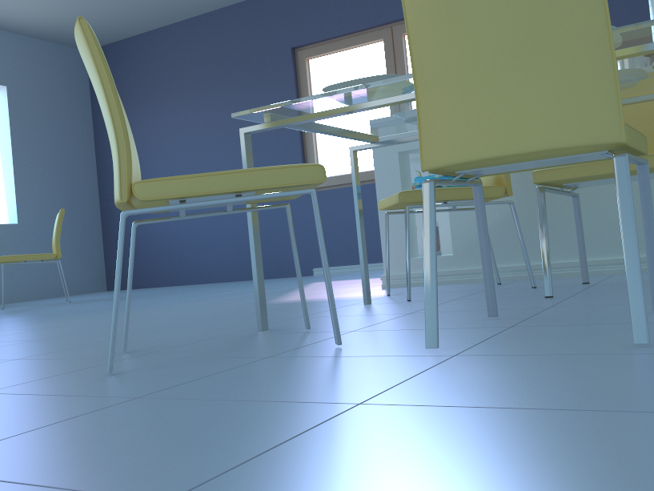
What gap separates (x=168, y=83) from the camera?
6.81m

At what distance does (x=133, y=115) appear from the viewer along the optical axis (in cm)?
706

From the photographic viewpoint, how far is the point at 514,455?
639 mm

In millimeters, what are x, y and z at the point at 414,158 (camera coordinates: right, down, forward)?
(437, -438, 3546)

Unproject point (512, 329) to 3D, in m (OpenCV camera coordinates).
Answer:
(0.39, 0.17, 1.47)

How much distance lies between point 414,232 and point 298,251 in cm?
289

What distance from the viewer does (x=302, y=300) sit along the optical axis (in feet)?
5.91

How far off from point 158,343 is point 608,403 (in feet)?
4.32

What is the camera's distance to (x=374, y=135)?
7.94 ft

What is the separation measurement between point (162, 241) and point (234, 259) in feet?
2.91

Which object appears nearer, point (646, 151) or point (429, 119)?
point (429, 119)

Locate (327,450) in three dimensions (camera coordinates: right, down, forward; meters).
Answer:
(0.00, 0.20, 0.71)

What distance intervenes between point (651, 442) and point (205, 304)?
2872 mm

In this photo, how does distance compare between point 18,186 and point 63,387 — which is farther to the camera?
point 18,186

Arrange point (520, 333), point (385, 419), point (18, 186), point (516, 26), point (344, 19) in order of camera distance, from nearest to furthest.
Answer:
point (385, 419) < point (516, 26) < point (520, 333) < point (344, 19) < point (18, 186)

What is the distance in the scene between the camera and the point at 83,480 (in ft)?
2.26

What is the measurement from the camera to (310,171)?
4.74 ft

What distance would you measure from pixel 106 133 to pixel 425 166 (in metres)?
6.49

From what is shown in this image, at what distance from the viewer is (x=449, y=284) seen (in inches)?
123

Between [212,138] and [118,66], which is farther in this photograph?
[118,66]

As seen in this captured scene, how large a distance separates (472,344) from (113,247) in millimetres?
6427

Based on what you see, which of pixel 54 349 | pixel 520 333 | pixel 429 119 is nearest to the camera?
pixel 429 119

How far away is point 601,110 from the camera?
1.18 m
